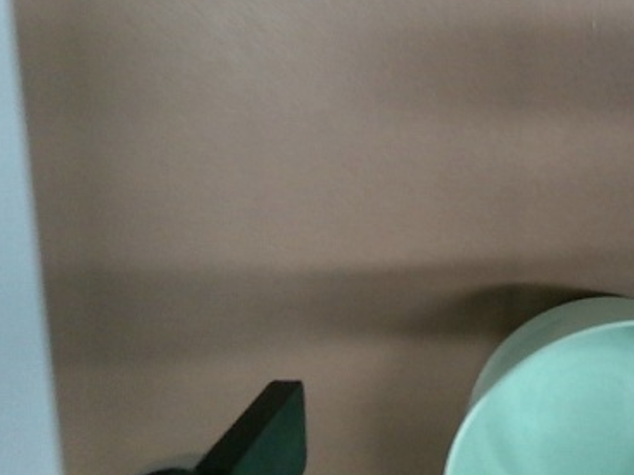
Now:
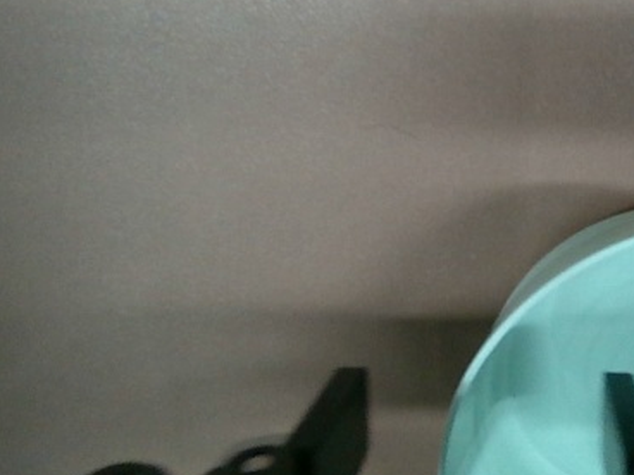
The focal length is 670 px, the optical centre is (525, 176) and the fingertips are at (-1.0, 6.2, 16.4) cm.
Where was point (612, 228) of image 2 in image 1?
[569, 316]
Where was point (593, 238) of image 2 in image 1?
[554, 324]
